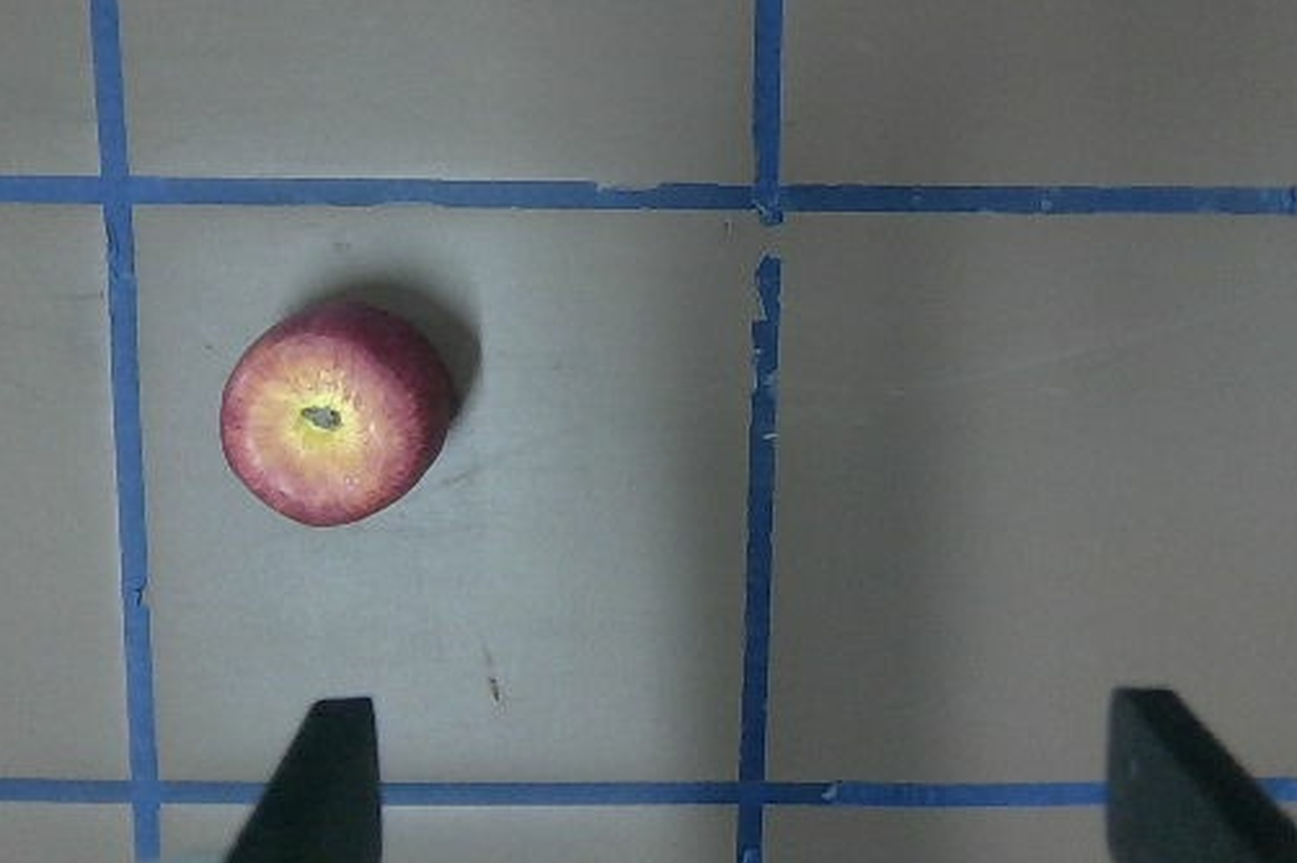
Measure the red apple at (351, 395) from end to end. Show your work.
Actual size ≈ 7.5 cm
Endpoints: (255, 492), (415, 332)
Size in pixels = √((415 - 255)² + (492 - 332)²) = 226 px
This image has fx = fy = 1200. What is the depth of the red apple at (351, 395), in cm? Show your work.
Depth = focal length · actual size / size in pixels = 1200 · 7.5 / 226 = 39.8 cm
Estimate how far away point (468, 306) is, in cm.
44.7
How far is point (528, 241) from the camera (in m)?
0.444
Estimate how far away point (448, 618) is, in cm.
46.7
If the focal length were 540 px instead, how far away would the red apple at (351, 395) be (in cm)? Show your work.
Depth = focal length · actual size / size in pixels = 540 · 7.5 / 226 = 17.9 cm
